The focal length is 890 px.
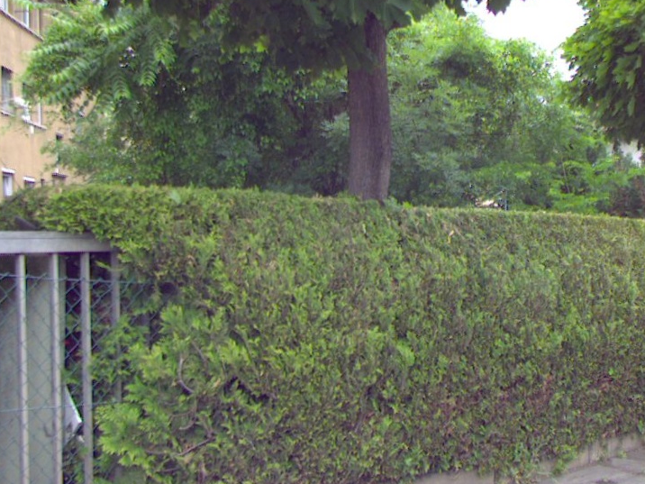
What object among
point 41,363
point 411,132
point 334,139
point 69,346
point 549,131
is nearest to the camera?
point 41,363

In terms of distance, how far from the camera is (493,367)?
5014 mm

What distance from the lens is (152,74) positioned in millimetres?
11476

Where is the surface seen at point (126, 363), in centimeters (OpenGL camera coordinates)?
(-81, -48, -366)

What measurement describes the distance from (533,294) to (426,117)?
6.68 meters

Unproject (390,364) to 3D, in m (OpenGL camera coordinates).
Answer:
(0.33, -0.58, -4.42)

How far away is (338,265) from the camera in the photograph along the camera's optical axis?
422cm

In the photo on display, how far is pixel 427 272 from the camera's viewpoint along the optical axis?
15.4ft

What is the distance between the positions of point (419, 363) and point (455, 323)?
329mm

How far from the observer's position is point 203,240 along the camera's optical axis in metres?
3.75

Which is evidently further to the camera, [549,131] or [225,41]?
[549,131]

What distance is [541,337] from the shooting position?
5.32 meters

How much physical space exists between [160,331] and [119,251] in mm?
386

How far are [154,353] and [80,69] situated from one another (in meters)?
9.25

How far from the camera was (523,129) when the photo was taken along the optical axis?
1429 cm

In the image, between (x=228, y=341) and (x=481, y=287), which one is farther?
(x=481, y=287)

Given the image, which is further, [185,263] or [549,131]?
[549,131]

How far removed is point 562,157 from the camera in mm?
14810

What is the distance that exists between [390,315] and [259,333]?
835mm

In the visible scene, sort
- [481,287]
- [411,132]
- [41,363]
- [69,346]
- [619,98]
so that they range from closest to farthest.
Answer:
[41,363] → [69,346] → [481,287] → [619,98] → [411,132]

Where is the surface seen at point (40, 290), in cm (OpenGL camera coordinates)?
(-114, -19, -358)

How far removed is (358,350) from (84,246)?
1432 millimetres

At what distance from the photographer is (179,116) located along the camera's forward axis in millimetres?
12795
